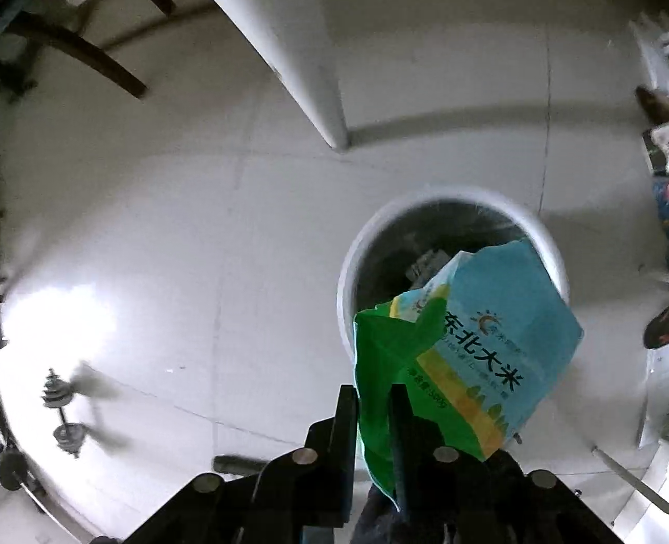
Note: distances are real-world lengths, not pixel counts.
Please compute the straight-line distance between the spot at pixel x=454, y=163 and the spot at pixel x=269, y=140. 34.8 cm.
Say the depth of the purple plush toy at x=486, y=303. I can't spot any purple plush toy.
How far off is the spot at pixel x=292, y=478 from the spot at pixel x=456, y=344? 8.9 cm.
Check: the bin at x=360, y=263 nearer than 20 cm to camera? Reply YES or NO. NO.
